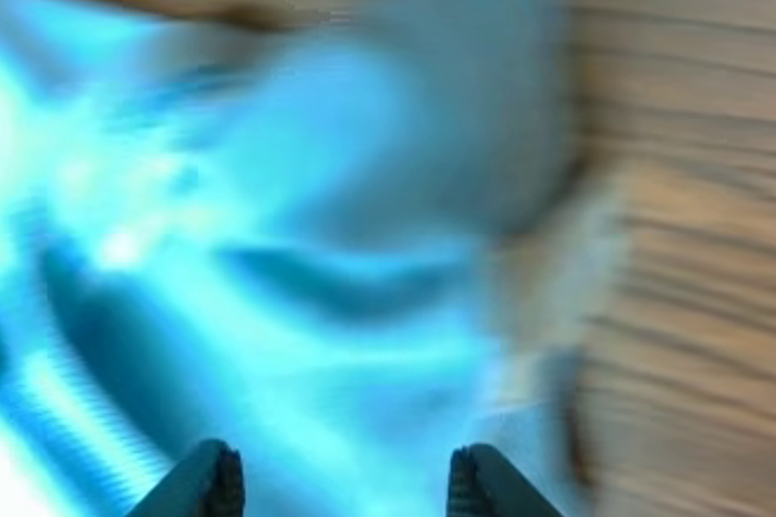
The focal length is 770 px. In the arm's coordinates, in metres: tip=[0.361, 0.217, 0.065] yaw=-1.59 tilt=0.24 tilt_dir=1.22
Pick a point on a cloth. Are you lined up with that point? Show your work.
Cloth: at (109, 251)
Spot straight below the gripper: (410, 280)
Gap right in the image ≈ -0.061 m
Gap up in the image ≈ 0.002 m
Image right, in the arm's axes = (cos(yaw), sin(yaw)) = (cos(-1.59), sin(-1.59)) = (-0.019, -1.000)
Image up, in the arm's axes = (-sin(yaw), cos(yaw)) = (1.000, -0.019)
Move = gap right × image right + gap up × image up = -0.061 × (-0.019, -1.000) + 0.002 × (1.000, -0.019) = (0.003, 0.061) m
Goal = tip + move = (0.361, 0.217) + (0.003, 0.061) = (0.364, 0.278) m
Distance to move = √(0.003² + 0.061²) = 0.061 m
Lined up (within 0.02 m)? 0.061 ≥ 0.02, so no
